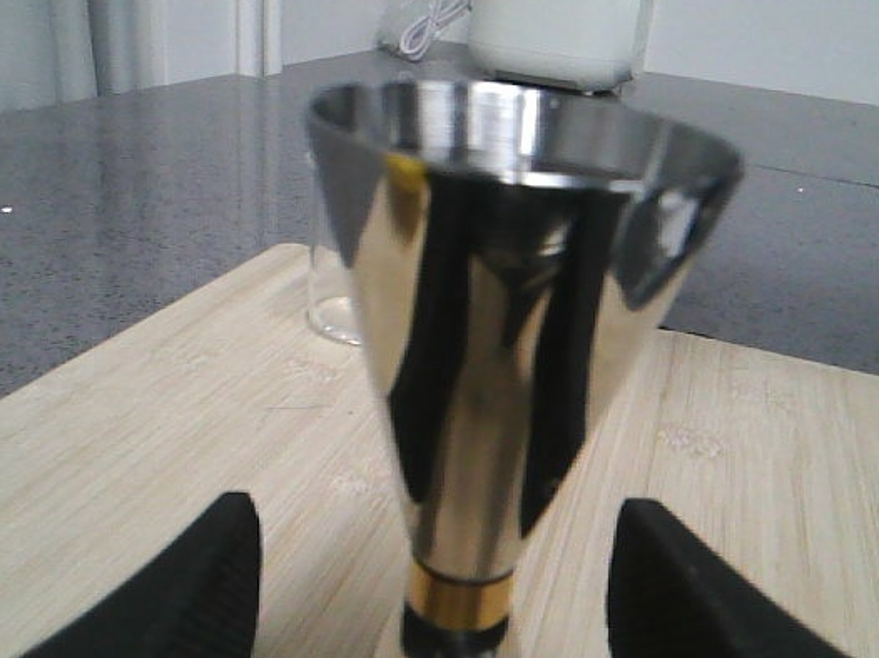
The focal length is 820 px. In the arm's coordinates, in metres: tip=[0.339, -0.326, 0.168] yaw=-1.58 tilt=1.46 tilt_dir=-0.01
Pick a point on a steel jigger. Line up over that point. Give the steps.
Steel jigger: pixel (520, 229)
Spot straight below the gripper: (434, 607)
Offset right in the image ≈ 0.003 m
Offset up in the image ≈ -0.023 m (measured in the arm's xy plane; from this camera angle, the point appears above the landing spot)
Image right, in the arm's axes = (cos(yaw), sin(yaw)) = (cos(-1.58), sin(-1.58)) = (-0.009, -1.000)
Image up, in the arm's axes = (-sin(yaw), cos(yaw)) = (1.000, -0.009)
Move = offset right × image right + offset up × image up = 0.003 × (-0.009, -1.000) + (-0.023) × (1.000, -0.009) = (-0.023, -0.003) m
Goal = tip + move = (0.339, -0.326) + (-0.023, -0.003) = (0.316, -0.329) m
Length of the move = √((-0.023)² + (-0.003)²) = 0.023 m
Lined up already (within 0.02 m)? 0.023 ≥ 0.02, so no
